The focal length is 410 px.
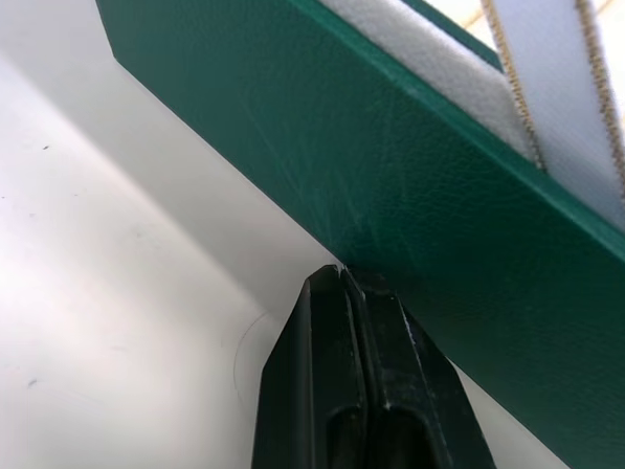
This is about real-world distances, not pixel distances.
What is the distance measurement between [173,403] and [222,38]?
7.3 centimetres

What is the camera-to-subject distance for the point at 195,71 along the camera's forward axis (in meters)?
0.088

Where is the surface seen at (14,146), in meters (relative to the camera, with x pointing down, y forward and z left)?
(-0.023, 0.104, 0.077)

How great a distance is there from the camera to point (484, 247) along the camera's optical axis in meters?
0.062

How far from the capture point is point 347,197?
77 mm

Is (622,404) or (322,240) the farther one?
(322,240)

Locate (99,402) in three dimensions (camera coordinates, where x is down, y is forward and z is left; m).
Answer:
(0.035, 0.083, 0.044)

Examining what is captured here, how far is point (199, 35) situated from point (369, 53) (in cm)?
3.7

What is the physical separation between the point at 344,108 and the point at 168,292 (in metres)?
0.060

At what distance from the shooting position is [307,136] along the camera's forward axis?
73 mm

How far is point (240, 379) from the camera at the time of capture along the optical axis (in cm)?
9.0

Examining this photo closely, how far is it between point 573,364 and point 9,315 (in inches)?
4.33

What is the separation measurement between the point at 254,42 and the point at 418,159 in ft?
0.109

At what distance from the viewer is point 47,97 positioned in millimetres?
111

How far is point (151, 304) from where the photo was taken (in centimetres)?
9.3

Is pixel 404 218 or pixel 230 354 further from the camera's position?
pixel 230 354

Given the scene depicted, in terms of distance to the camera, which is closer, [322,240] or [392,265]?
[392,265]

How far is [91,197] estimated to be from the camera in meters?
0.101

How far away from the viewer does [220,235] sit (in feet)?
0.337

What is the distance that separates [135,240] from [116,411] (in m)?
0.038

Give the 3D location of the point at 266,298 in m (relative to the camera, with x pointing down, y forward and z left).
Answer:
(0.015, 0.098, 0.011)
